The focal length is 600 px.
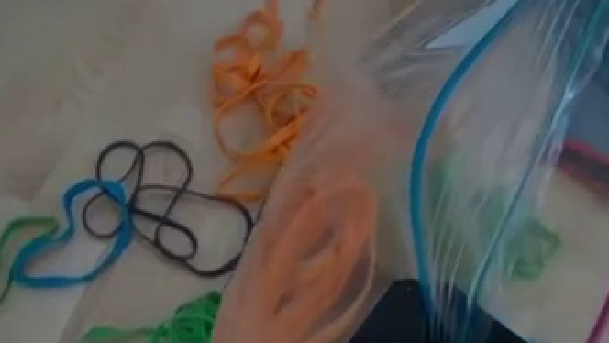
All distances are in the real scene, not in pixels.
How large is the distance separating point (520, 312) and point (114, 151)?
263 mm

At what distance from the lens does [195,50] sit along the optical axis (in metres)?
0.384

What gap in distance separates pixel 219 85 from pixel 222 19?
0.049 meters

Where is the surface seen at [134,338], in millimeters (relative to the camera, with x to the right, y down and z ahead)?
(-85, 85, 308)

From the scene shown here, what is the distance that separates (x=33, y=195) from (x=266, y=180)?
0.124m

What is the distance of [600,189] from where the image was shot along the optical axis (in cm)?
41.4

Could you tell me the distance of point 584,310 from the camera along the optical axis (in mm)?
373

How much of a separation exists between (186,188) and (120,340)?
0.294 ft

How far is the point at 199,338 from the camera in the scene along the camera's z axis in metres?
0.308

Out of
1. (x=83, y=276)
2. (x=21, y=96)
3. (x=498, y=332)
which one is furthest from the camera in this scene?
(x=21, y=96)

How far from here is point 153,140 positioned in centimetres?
35.4

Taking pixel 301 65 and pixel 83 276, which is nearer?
pixel 83 276

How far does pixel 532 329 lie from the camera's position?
1.181 ft

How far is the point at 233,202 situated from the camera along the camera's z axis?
350mm

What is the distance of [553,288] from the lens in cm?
37.5

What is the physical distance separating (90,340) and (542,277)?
27.3 cm

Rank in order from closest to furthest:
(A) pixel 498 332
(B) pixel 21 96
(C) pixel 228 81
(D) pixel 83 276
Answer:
1. (A) pixel 498 332
2. (D) pixel 83 276
3. (B) pixel 21 96
4. (C) pixel 228 81

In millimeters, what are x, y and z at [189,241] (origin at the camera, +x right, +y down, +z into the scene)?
(-62, 39, 335)

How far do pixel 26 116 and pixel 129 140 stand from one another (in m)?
0.054

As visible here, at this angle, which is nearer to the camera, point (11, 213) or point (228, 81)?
point (11, 213)

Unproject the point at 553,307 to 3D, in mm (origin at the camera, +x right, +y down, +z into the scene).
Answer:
(162, 88, 369)

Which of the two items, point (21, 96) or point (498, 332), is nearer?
point (498, 332)

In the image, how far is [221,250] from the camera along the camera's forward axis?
0.337m
